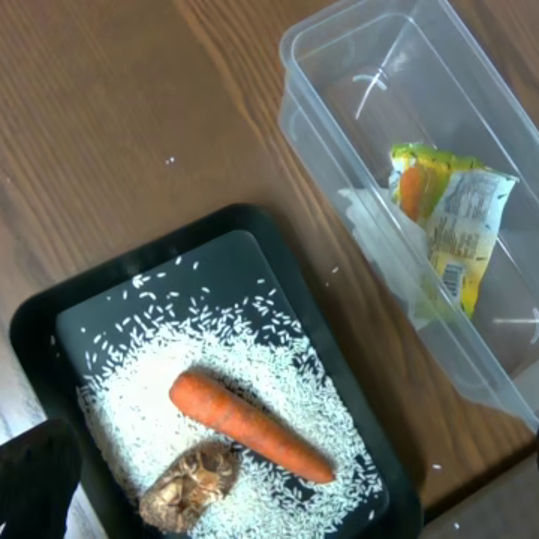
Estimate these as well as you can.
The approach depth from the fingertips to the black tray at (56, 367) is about 20.1 centimeters.
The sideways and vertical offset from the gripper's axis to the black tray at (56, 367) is 17.7 centimeters to the left and 13.7 centimeters down.
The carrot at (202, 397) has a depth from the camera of 33.2 centimeters.
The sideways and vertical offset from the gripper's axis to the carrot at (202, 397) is 7.3 centimeters to the left and 15.2 centimeters down.
